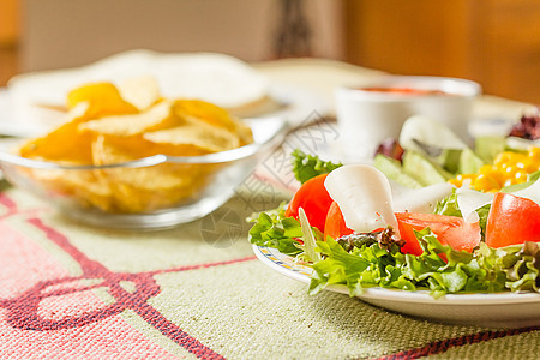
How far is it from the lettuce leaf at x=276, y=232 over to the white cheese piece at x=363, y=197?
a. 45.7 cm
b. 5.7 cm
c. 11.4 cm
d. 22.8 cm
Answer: b
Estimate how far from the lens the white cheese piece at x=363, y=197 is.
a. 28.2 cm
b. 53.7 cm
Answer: b
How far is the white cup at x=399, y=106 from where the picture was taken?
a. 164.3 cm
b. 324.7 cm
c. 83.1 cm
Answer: c
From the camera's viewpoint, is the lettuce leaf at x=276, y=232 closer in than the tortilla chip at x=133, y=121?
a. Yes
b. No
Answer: a
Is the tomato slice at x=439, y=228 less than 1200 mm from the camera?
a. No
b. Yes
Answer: b
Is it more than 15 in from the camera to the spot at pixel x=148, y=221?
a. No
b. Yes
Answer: b
